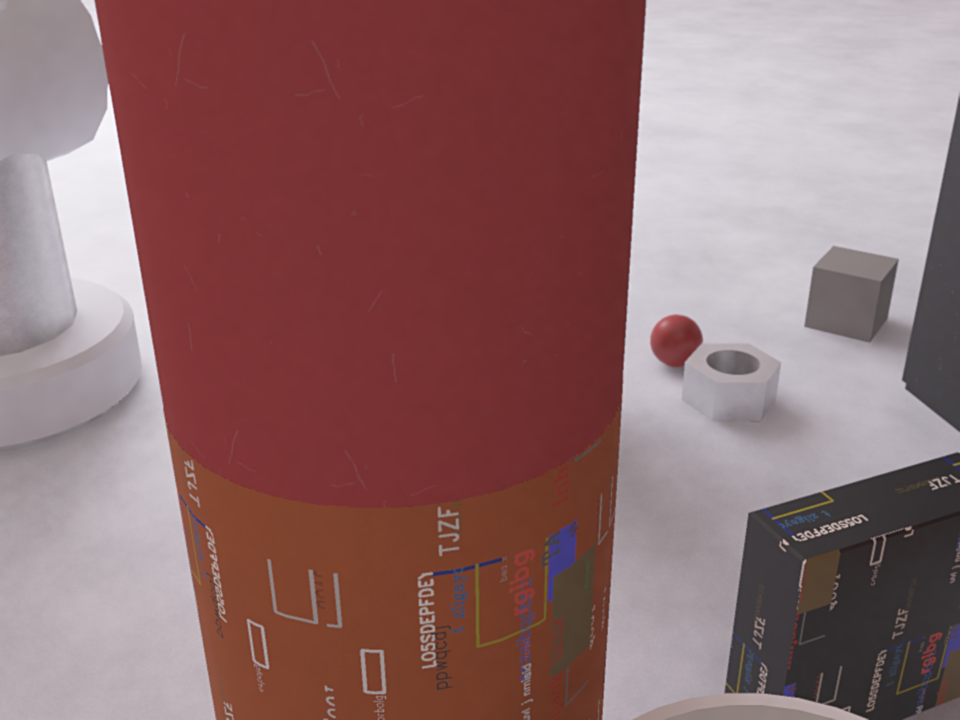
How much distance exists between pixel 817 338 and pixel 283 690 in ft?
1.412

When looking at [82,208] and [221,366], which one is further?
[82,208]

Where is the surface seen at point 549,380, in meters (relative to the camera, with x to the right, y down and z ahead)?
(0.011, 0.003, 0.171)

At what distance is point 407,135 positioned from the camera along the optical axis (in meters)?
0.143

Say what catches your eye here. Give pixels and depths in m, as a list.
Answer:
- block (851, 293): 0.553 m
- nut (728, 389): 0.482 m

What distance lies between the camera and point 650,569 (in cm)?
39.8

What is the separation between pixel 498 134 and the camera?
5.79 inches

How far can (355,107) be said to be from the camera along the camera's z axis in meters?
0.141

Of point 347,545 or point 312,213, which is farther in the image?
point 347,545

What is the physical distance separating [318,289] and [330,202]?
0.013 metres

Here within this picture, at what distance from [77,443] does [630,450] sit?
24.5 centimetres

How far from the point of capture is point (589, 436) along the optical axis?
0.186 meters

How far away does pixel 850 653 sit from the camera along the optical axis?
305 millimetres

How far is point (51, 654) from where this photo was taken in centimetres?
36.1

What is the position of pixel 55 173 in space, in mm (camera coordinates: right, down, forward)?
(-323, -142, 817)

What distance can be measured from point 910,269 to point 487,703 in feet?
1.731

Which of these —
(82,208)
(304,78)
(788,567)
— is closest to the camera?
(304,78)

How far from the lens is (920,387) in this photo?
0.503 meters
